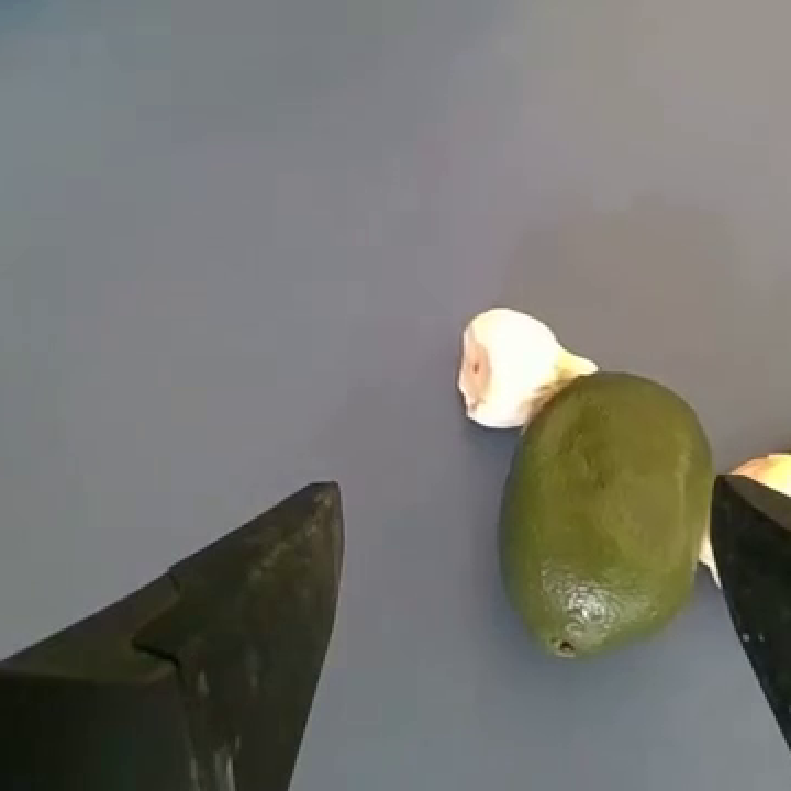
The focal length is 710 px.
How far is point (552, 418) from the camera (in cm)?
17.0
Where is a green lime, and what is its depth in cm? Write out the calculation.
Position in the image: (605, 510)
Endpoints: (576, 657), (632, 377)
Span in pixels = sqrt((632 - 576)**2 + (657 - 377)**2) = 286 px
True span ~ 6.7 cm
Depth = focal length * true span / span in pixels = 710 * 6.7 / 286 = 16.6 cm
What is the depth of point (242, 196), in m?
0.257
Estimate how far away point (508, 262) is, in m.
0.241
